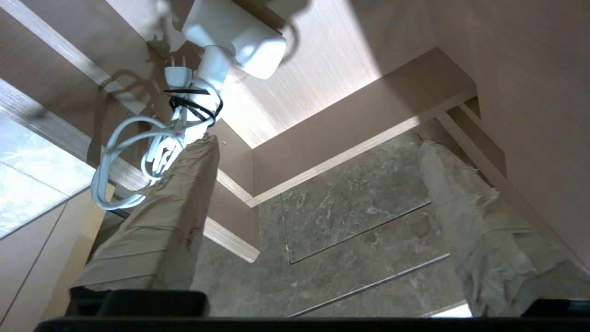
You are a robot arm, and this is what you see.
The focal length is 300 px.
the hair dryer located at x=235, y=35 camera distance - 37 cm
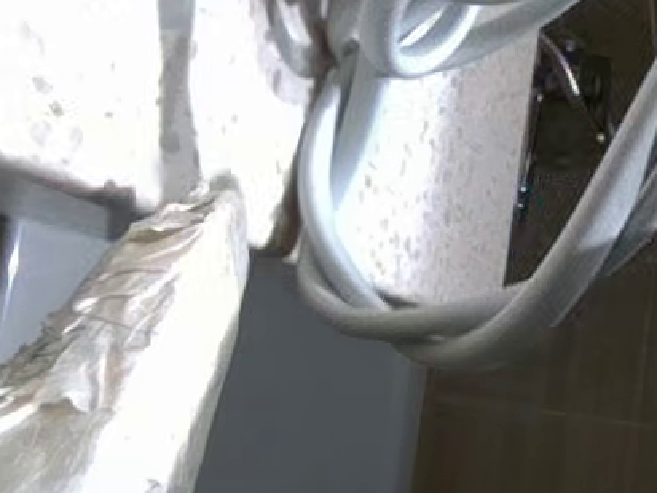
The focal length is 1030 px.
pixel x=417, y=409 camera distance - 122 cm
